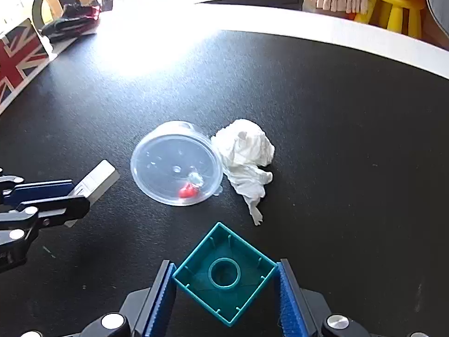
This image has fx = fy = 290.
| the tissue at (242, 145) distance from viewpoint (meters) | 0.18 |
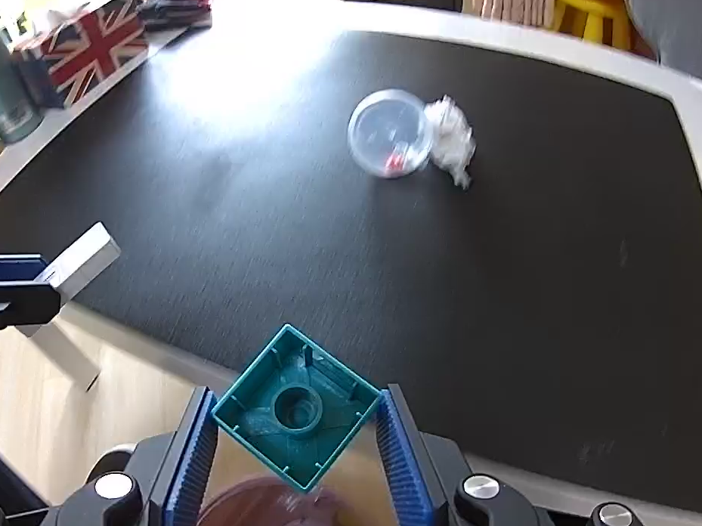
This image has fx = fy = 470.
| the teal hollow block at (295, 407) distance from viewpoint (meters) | 0.11 |
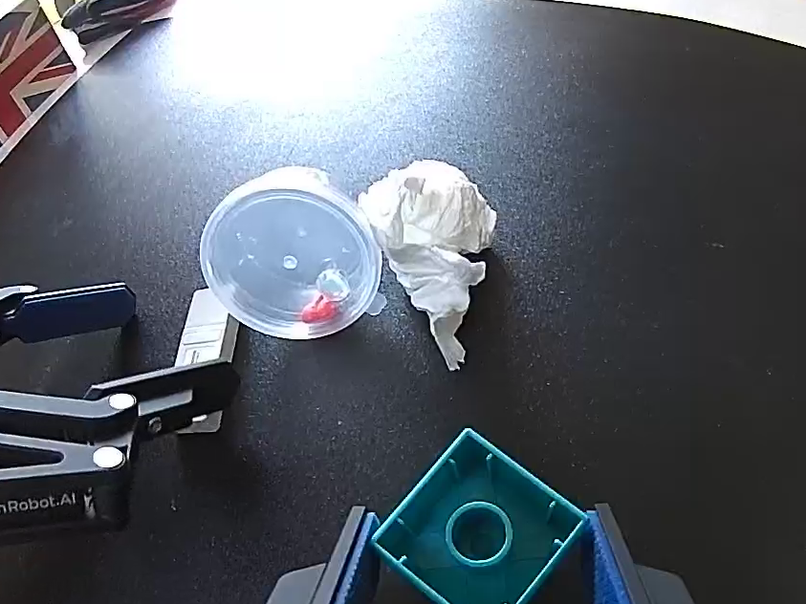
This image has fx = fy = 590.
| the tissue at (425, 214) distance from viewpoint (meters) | 0.18 |
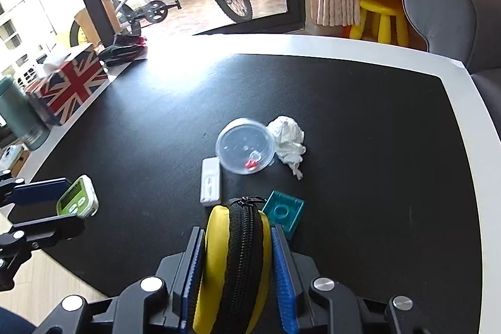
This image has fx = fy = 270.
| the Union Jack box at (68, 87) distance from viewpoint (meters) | 0.44 |
